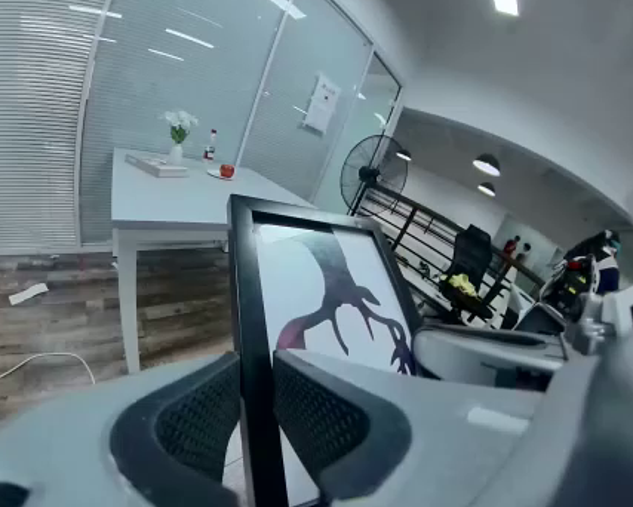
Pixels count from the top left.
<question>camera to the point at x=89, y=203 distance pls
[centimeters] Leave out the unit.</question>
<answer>90.1</answer>
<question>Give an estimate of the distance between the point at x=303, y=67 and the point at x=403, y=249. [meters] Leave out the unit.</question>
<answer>2.744</answer>
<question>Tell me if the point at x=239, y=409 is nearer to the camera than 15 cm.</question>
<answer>Yes.</answer>
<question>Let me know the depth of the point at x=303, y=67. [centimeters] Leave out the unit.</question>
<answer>149.5</answer>
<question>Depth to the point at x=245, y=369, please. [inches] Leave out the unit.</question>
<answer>4.0</answer>
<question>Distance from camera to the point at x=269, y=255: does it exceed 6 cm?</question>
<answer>Yes.</answer>
